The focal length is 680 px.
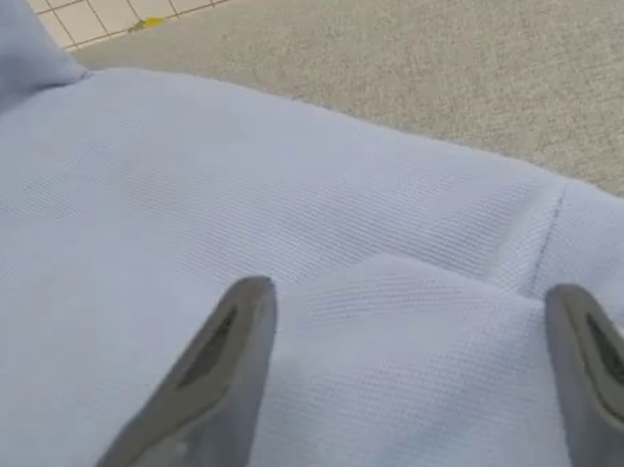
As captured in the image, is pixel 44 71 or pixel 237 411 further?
pixel 44 71

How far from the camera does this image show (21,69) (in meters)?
0.252

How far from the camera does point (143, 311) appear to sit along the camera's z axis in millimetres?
152

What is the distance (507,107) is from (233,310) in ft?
0.380

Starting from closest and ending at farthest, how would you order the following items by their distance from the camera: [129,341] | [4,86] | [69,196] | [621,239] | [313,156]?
[621,239]
[129,341]
[313,156]
[69,196]
[4,86]

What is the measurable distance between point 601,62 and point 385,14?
101mm

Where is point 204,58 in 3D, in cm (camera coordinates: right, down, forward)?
(-4.4, -7.3, 29.0)

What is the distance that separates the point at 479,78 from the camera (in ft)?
0.658

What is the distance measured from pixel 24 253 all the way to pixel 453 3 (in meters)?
0.168

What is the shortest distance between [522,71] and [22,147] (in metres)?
0.156

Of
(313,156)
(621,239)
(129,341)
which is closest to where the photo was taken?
(621,239)

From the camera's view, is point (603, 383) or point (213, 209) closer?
point (603, 383)

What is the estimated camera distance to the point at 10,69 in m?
0.251

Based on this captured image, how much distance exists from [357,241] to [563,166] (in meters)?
0.054

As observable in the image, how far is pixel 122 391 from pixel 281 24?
196 millimetres

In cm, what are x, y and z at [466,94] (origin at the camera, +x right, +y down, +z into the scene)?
(4.5, -4.1, 19.6)

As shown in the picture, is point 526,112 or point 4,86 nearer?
point 526,112

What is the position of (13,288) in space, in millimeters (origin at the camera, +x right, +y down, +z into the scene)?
(-72, 13, 174)

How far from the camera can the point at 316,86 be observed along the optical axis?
0.232 m

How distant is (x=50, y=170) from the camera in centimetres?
20.8

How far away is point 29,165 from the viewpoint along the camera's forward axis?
21.5 centimetres

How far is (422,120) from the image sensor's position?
193 mm

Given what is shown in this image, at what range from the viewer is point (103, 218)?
18.3 centimetres
